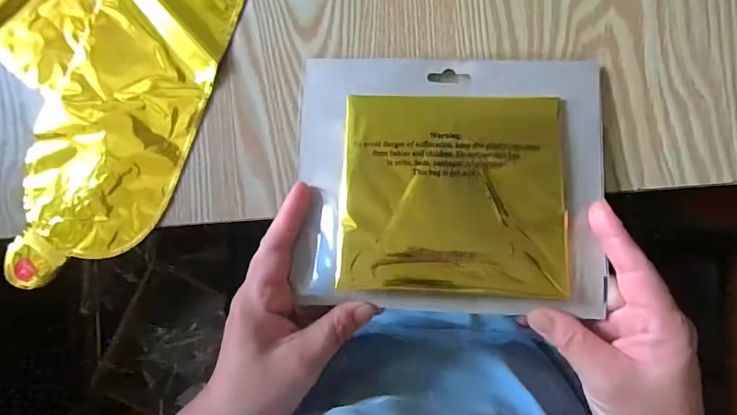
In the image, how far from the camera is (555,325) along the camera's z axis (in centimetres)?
26.8

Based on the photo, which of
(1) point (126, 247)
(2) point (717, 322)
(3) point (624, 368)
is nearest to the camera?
(3) point (624, 368)

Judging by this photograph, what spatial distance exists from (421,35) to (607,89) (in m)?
0.13

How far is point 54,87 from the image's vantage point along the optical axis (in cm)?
32.2

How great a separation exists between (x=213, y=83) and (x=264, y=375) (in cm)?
20.0

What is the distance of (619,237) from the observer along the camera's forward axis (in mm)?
261

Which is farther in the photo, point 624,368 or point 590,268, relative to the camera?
point 590,268

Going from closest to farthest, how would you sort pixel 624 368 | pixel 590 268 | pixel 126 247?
1. pixel 624 368
2. pixel 590 268
3. pixel 126 247

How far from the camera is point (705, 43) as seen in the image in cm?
29.5

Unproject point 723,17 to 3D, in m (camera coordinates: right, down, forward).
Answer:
(0.232, -0.124, 0.294)

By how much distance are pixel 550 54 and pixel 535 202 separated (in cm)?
10.5

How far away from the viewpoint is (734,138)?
11.41 inches

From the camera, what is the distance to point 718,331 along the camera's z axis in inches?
26.69

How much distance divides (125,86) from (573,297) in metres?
0.33

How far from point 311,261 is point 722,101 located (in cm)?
28.5

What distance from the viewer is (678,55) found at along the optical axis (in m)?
0.30

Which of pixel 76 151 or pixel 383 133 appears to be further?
pixel 76 151

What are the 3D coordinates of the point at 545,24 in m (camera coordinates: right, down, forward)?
(0.119, -0.123, 0.301)

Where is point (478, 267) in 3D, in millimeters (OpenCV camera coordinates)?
(68, 37, 278)

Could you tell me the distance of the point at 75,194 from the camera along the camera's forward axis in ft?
1.05

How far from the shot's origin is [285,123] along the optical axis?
31.3 centimetres

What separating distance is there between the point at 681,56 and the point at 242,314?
324mm

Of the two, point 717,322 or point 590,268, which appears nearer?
point 590,268
